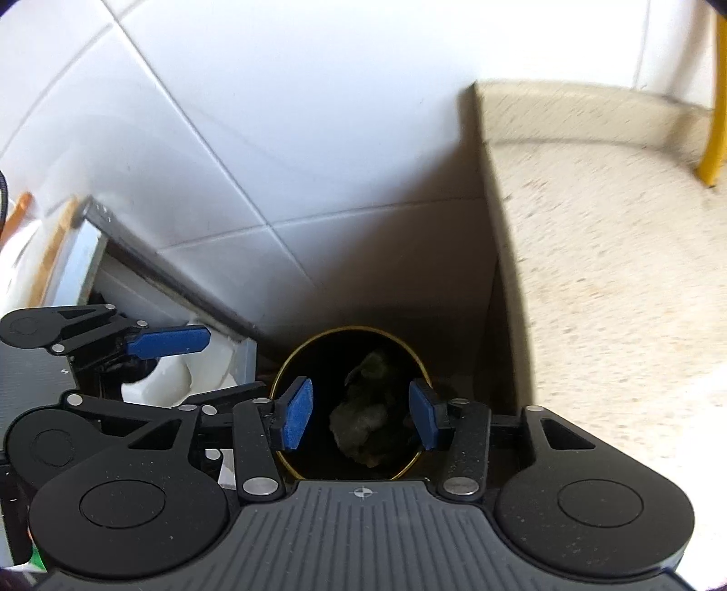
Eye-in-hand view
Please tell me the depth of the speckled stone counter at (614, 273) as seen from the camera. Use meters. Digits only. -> 0.135
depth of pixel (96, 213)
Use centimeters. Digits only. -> 26.2
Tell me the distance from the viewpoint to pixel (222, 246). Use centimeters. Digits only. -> 35.0
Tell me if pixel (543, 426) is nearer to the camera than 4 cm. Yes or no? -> No
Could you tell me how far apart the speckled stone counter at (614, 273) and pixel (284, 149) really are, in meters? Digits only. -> 0.234
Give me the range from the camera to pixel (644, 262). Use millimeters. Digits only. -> 131
